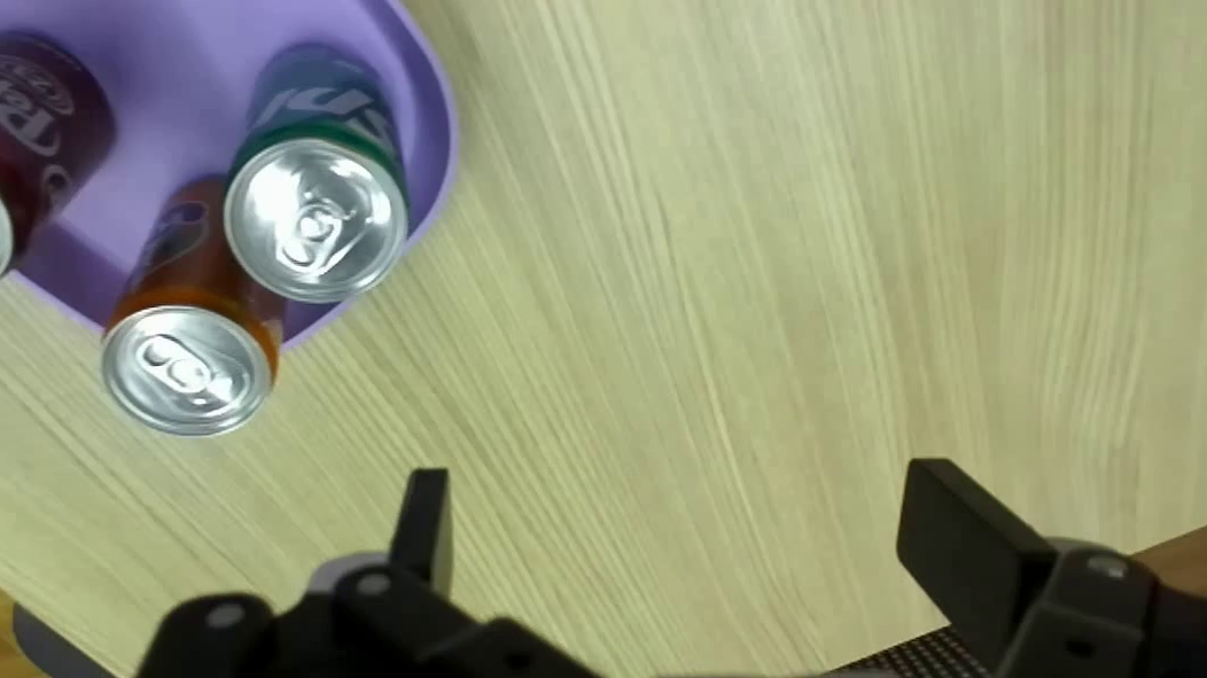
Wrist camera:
The real width of the green Sprite can is roughly 0.051 meters.
The green Sprite can is at a depth of 0.252 meters.
